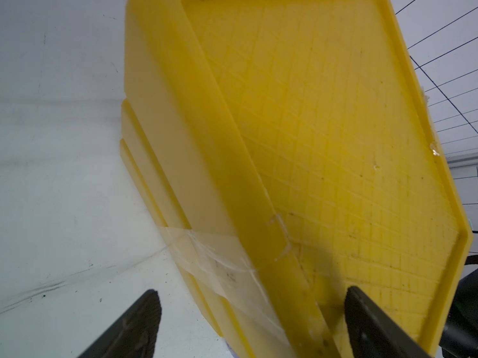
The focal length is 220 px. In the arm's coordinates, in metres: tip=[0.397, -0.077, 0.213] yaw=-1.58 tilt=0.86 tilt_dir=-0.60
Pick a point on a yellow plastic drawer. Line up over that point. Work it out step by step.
Yellow plastic drawer: at (284, 158)
Spot straight below the gripper: (246, 295)
Error right in the image ≈ 0.007 m
Error up in the image ≈ 0.054 m
Image right, in the arm's axes = (cos(yaw), sin(yaw)) = (cos(-1.58), sin(-1.58)) = (-0.009, -1.000)
Image up, in the arm's axes = (-sin(yaw), cos(yaw)) = (1.000, -0.009)
Move = error right × image right + error up × image up = 0.007 × (-0.009, -1.000) + 0.054 × (1.000, -0.009) = (0.054, -0.007) m
Target = tip + move = (0.397, -0.077) + (0.054, -0.007) = (0.451, -0.084) m
Distance to move = √(0.054² + (-0.007)²) = 0.054 m
Already lined up (within 0.02 m)? 0.054 ≥ 0.02, so no
